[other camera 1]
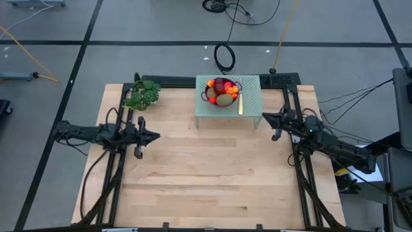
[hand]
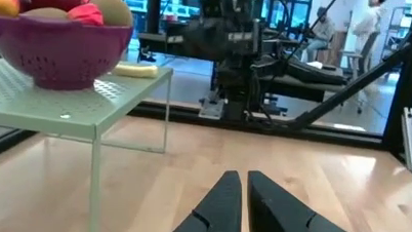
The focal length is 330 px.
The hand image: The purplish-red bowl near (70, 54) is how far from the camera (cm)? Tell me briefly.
Somewhere near 31.1 centimetres.
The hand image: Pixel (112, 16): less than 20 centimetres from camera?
No.
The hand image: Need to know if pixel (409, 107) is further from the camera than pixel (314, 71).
No.
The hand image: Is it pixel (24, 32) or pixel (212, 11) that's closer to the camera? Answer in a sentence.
Pixel (24, 32) is closest.
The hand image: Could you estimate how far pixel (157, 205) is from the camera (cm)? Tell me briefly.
43.2 centimetres or so.
